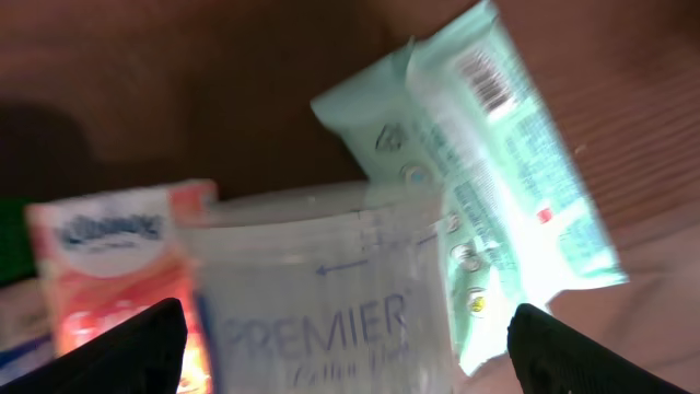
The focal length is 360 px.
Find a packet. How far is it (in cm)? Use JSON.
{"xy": [107, 250], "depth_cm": 11.1}
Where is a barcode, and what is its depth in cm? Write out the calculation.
Location: (479, 71)
Opposite edges: (468, 54), (505, 109)
Size in pixels = sqrt((505 - 468)^2 + (109 - 54)^2) = 66 px
Physical size ≈ 2.6 cm
Depth = focal length * physical size / size in pixels = 360 * 2.6 / 66 = 14.2 cm
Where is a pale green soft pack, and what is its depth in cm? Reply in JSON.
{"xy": [439, 118], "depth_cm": 13.1}
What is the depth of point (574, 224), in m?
0.146
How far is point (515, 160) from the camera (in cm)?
13.8
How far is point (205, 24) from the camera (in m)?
0.139
